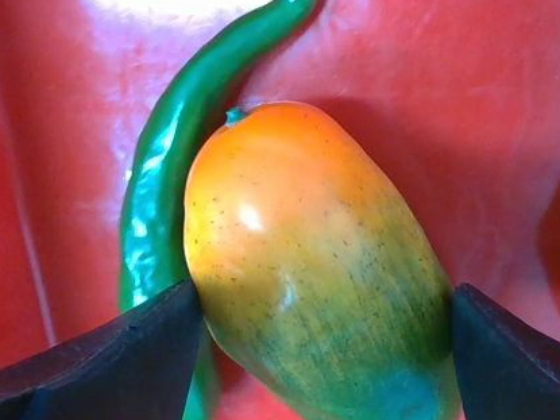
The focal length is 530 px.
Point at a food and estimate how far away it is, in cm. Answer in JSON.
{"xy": [324, 288], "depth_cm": 12.4}
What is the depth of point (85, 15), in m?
0.164
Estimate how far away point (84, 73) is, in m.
0.171
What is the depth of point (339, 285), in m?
0.124
